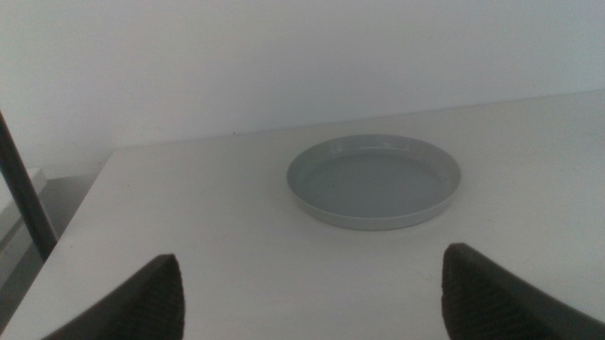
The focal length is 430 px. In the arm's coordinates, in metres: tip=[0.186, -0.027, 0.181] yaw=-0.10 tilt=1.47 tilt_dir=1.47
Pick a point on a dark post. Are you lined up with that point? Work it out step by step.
Dark post: at (24, 198)
Where the gripper would land, going straight down: below the image
Gap right in the image ~ -0.267 m
Gap up in the image ~ 0.255 m
Image right, in the arm's axes = (cos(yaw), sin(yaw)) = (cos(-0.10), sin(-0.10)) = (0.995, -0.100)
Image up, in the arm's axes = (-sin(yaw), cos(yaw)) = (0.100, 0.995)
Move = gap right * image right + gap up * image up = -0.267 * (0.995, -0.100) + 0.255 * (0.100, 0.995) = (-0.240, 0.280) m
New position = tip + move = (0.186, -0.027) + (-0.240, 0.280) = (-0.054, 0.253) m
Length of the move = sqrt((-0.240)**2 + 0.280**2) = 0.369 m
Lined up (within 0.02 m)? 0.369 >= 0.02, so no
